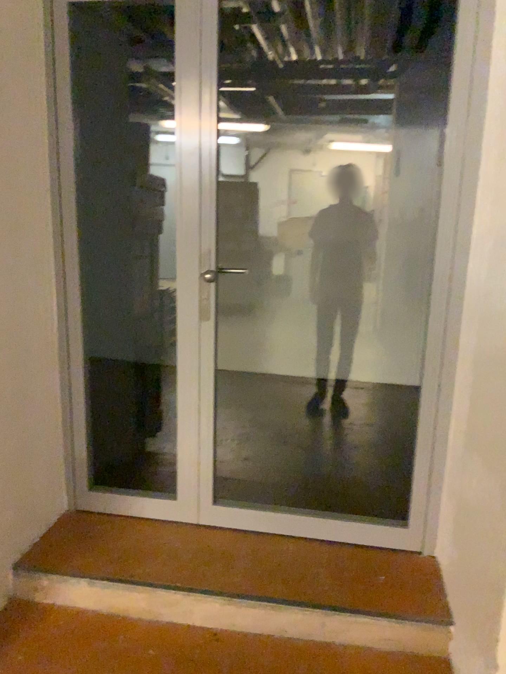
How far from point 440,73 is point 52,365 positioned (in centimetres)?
320

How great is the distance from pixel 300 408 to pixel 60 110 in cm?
282

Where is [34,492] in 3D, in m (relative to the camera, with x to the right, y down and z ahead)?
(-0.83, 0.62, 2.14)

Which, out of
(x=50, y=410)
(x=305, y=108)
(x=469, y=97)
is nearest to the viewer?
(x=469, y=97)

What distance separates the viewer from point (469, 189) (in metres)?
1.85

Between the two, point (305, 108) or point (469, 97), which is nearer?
point (469, 97)

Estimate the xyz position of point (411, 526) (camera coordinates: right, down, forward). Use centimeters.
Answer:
(61, 75, 214)

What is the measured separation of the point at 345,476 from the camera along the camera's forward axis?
278 cm

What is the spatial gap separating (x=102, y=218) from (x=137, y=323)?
2.87 feet

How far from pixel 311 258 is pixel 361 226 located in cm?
43

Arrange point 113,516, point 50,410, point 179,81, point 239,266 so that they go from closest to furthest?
point 179,81 < point 50,410 < point 113,516 < point 239,266

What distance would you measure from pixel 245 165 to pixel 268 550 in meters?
2.86

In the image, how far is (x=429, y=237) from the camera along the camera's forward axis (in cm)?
402

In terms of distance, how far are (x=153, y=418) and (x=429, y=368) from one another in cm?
194

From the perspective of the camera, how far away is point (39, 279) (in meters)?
2.03

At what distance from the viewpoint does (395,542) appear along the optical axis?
7.04ft

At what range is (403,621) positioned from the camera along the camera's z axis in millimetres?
1838

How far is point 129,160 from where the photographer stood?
14.1 feet

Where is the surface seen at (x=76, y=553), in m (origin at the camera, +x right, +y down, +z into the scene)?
(-0.66, 0.84, 2.12)

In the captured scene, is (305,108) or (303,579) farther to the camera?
(305,108)

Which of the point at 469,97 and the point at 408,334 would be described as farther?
the point at 408,334

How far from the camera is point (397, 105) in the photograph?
3.87 metres

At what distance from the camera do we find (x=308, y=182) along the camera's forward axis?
4.09m
